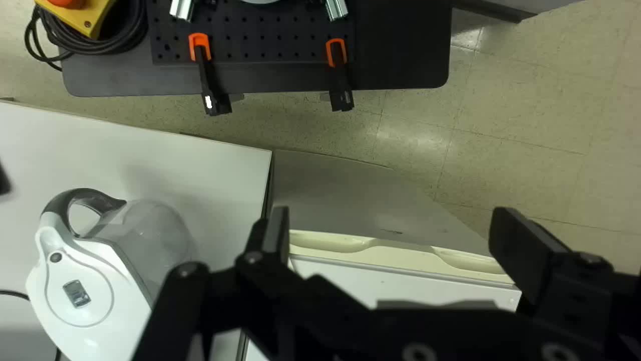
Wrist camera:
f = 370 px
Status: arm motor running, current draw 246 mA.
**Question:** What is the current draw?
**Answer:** The current draw is 246 mA.

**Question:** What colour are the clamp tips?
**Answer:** Orange.

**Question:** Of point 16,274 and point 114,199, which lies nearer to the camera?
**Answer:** Looks like point 114,199.

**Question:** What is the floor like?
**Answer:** The floor is covered in beige tiles.

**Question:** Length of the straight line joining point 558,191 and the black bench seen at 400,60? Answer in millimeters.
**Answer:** Best guess: 1345 mm.

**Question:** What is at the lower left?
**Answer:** It is a white and grey electric kettle.

